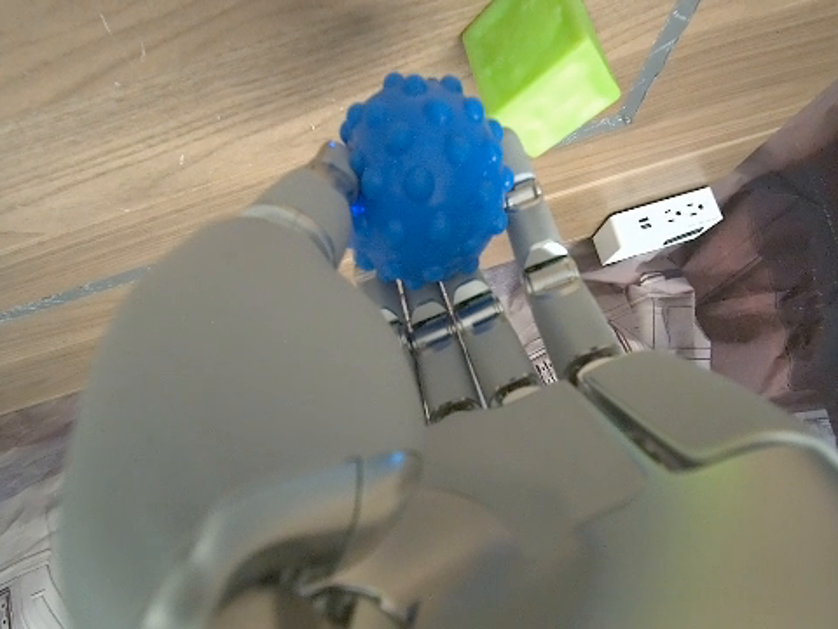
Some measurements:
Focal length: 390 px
Tell me which of the lime-green cube at pixel column 540, row 65 and the wooden worktop at pixel column 89, row 158 sits nearer to the lens.
(A) the lime-green cube
(B) the wooden worktop
A
The white power strip at pixel column 662, row 226 less wide than 14 cm?
(A) No
(B) Yes
B
What depth would a depth sensor at the camera report for the white power strip at pixel column 662, row 226?
(A) 51.1 cm
(B) 76.7 cm
(C) 115.1 cm
A
